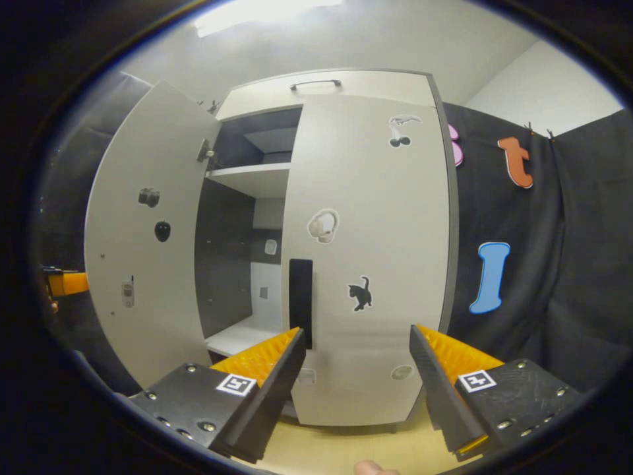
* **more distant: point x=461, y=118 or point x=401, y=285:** point x=461, y=118
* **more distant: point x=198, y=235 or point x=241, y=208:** point x=241, y=208
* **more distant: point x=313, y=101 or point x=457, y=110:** point x=457, y=110
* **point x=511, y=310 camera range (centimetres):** 51.8
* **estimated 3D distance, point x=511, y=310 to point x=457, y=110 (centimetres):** 99.2
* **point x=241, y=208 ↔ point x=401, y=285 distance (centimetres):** 50.1
